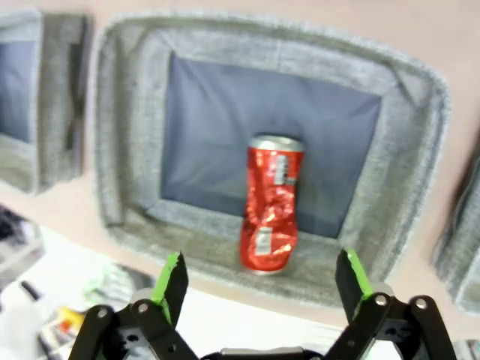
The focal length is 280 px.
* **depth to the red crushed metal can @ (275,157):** 0.215 metres.
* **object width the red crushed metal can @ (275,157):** 0.044 metres.
